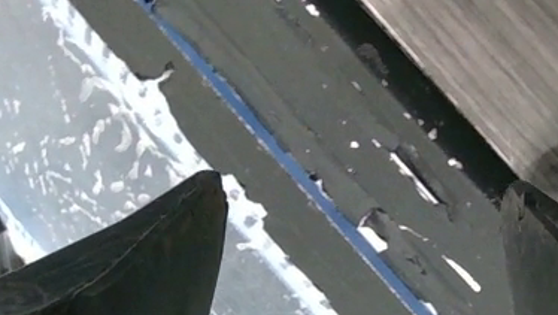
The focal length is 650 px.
Q: Which one is more in the foreground, the surface at (443, 306) or the surface at (103, 306)?
A: The surface at (103, 306).
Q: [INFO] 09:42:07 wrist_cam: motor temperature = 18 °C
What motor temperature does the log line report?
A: 18 °C
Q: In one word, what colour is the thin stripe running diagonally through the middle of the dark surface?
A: Blue
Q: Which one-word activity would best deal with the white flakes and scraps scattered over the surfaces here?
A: Cleaning
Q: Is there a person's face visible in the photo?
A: No, there isn't
Q: For the surface at (193, 91) and the surface at (554, 223), whose distance to the camera is larger?
A: The surface at (193, 91).
Q: Depth-wise, the surface at (445, 0) or the spot at pixel (334, 129): which comes first?
A: The surface at (445, 0).
